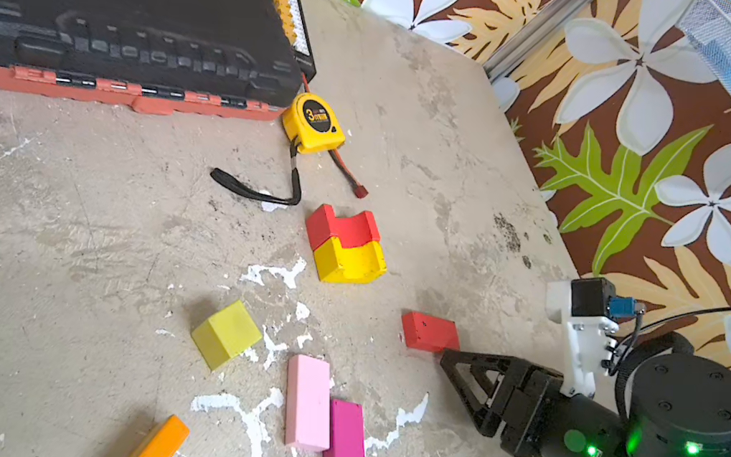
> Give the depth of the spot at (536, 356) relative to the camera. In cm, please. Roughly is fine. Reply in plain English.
Relative to the camera, the spot at (536, 356) sits at a depth of 60 cm.
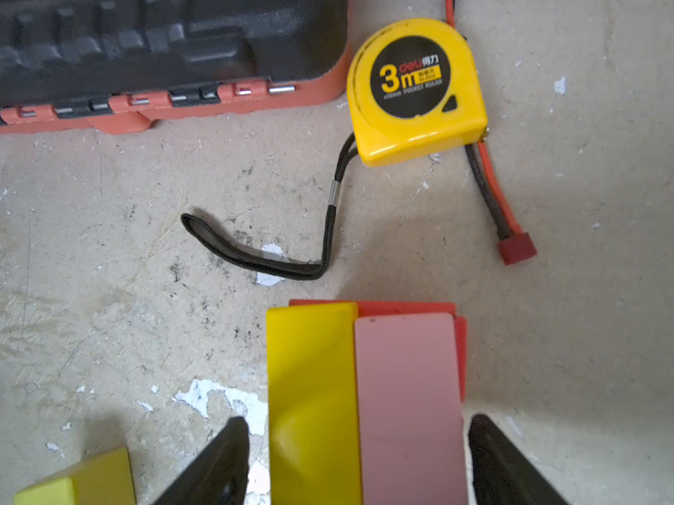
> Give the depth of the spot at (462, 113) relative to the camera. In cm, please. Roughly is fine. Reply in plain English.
Relative to the camera, the spot at (462, 113) sits at a depth of 13 cm.
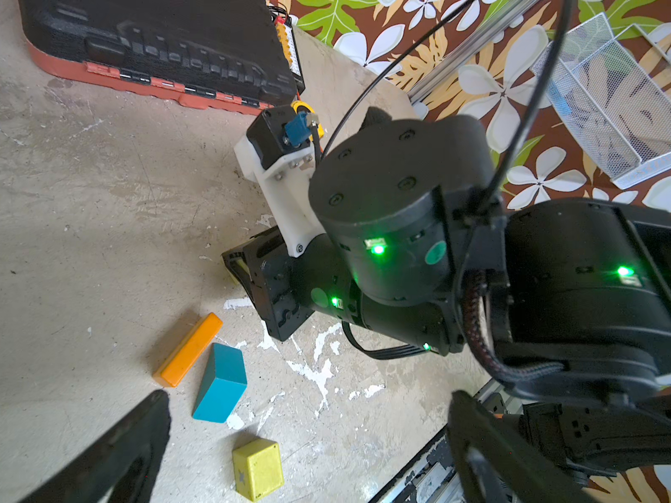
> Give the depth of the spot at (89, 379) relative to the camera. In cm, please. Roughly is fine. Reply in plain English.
Relative to the camera, the spot at (89, 379) sits at a depth of 19 cm.
